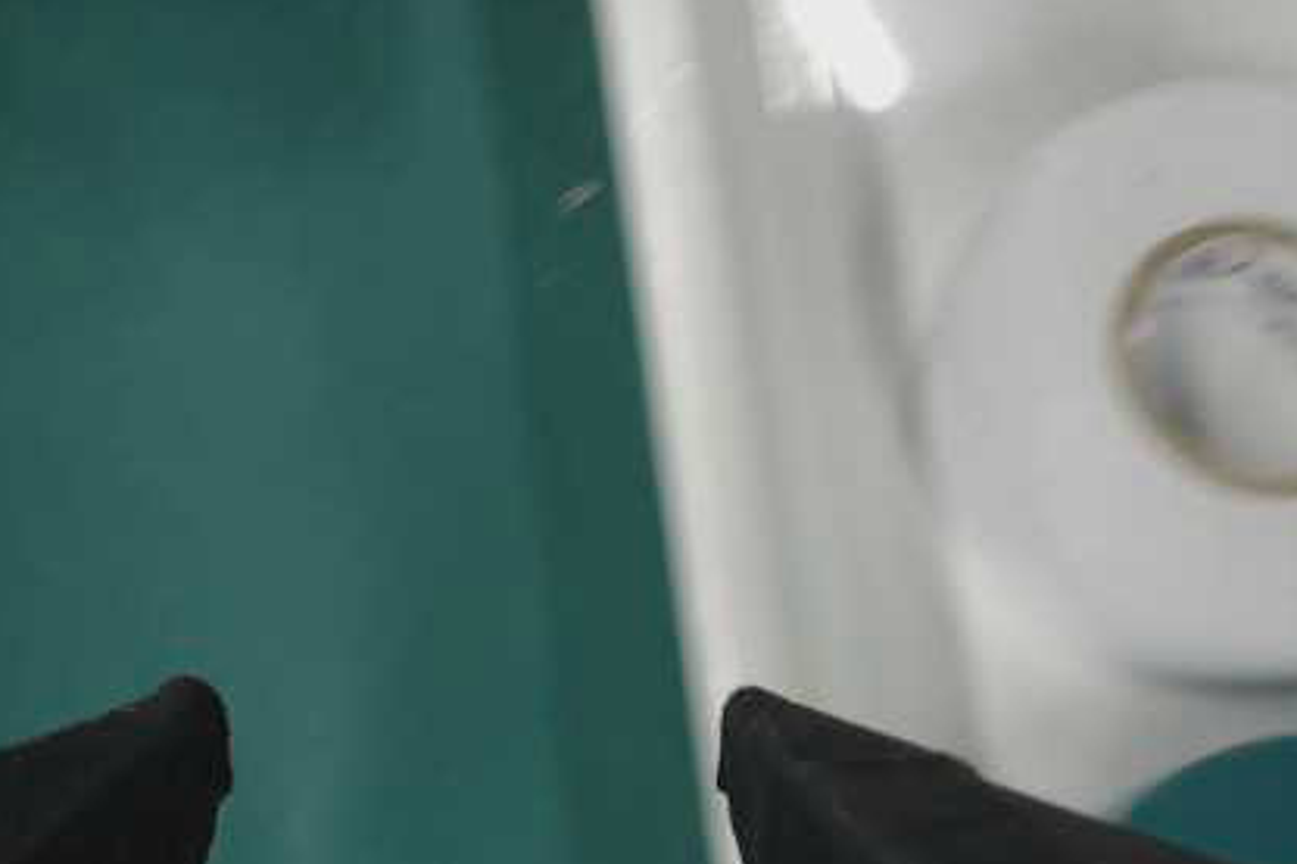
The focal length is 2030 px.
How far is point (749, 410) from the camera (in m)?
0.215
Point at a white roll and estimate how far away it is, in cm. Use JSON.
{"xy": [1236, 369], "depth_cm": 26.7}
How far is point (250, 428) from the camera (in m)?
0.260
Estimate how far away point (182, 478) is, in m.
0.258
